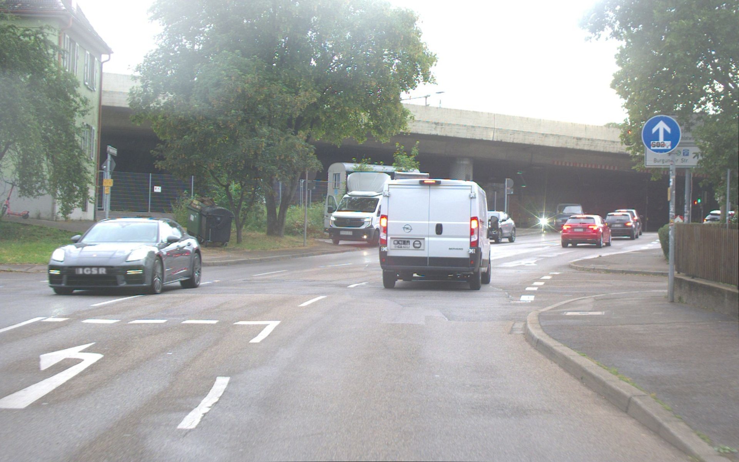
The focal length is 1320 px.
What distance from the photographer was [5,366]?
1358 centimetres

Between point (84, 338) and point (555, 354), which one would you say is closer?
point (555, 354)

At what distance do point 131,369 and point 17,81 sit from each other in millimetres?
27951

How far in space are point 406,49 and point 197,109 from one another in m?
8.99

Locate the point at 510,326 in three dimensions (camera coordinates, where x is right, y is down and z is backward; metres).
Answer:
(2.05, 1.42, -18.79)

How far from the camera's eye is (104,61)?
180 feet

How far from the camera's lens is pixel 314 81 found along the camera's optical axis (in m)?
50.8

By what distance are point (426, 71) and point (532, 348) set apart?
39.9 meters

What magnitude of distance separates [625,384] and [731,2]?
2935 cm

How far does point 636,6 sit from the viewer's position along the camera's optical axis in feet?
132

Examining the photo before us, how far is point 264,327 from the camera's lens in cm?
1779

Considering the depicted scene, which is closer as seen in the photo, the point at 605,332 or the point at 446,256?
the point at 605,332

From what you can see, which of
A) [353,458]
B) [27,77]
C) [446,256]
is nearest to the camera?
[353,458]

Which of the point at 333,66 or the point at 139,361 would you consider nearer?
the point at 139,361

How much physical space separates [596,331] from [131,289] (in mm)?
10463

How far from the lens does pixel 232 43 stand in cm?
5032

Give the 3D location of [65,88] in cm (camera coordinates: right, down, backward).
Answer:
(-975, -444, -4268)

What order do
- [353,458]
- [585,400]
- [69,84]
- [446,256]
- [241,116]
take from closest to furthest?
[353,458], [585,400], [446,256], [69,84], [241,116]

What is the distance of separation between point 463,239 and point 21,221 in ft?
78.6

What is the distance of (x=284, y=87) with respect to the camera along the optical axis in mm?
48374

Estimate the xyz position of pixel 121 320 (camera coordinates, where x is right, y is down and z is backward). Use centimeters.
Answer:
(-348, 133, -1871)

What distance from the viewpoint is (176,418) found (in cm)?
1014

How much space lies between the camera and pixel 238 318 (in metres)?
19.1
